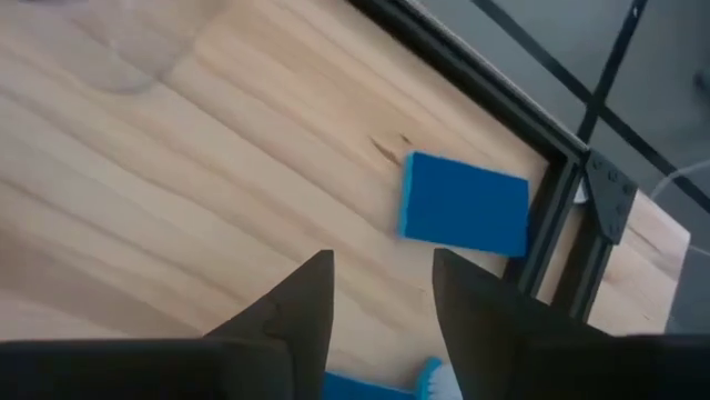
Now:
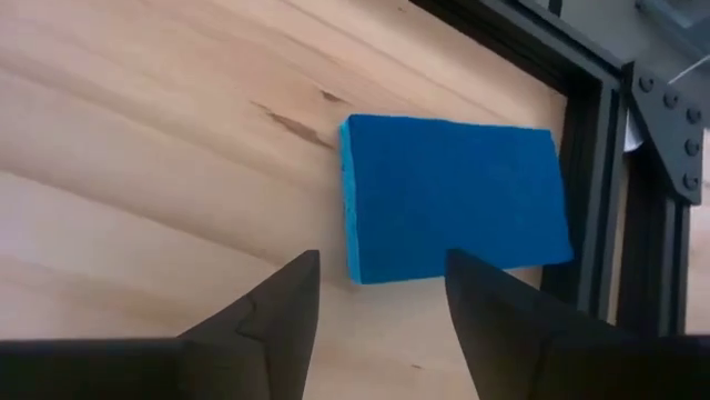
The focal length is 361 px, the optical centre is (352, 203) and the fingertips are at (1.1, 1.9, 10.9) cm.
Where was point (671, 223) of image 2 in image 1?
[596, 251]
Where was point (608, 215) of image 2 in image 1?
[552, 235]
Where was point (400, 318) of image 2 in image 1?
[420, 262]
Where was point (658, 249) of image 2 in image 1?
[583, 265]
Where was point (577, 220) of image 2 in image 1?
[532, 235]
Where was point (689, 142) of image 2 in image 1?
[620, 206]
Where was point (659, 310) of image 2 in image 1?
[574, 298]
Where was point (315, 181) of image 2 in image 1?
[388, 180]
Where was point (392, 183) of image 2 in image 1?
[429, 191]
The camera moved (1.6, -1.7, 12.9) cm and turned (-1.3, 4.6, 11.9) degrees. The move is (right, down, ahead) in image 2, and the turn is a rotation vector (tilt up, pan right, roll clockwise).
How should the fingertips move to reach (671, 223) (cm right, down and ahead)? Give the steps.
Same point in image 1: (596, 251)
Lens distortion: small
Corrected for the turn = (596, 251) rotated by (1.3, -4.6, -11.9) degrees = (559, 195)
Shift in x = 559 - 671 = -112 px
Pixels from centre = 559 - 352 = 207 px
Depth = (focal length * move right - pixels from centre * move ahead) / shift = (361 * 1.6 - 207 * 12.9) / (-112) = (577.6 - 2670.3) / (-112) = -2092.7 / (-112) = 18.7 cm
Right of the camera: about 16.8 cm
Down from the camera: about 1.1 cm
From the fingertips = (right, down, depth) - fingertips = (16.8, 1.1, 18.7) - (1.1, 1.9, 10.9) = (15.7, -0.8, 7.8) cm
Would closing now pinch that exact spot? no
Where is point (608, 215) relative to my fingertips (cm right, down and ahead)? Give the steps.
Same point in image 1: (552, 235)
Lens distortion: small
Corrected for the turn = (552, 235) rotated by (1.3, -4.6, -11.9) degrees = (517, 188)
Shift in x = 517 - 608 = -91 px
Pixels from centre = 517 - 352 = 165 px
Depth = (focal length * move right - pixels from centre * move ahead) / shift = (361 * 1.6 - 165 * 12.9) / (-91) = (577.6 - 2128.5) / (-91) = -1550.9 / (-91) = 17.0 cm
Right of the camera: about 12.3 cm
Down from the camera: about 0.6 cm
From the fingertips = (right, down, depth) - fingertips = (12.3, 0.6, 17.0) - (1.1, 1.9, 10.9) = (11.2, -1.3, 6.1) cm
Would closing now pinch that exact spot? no
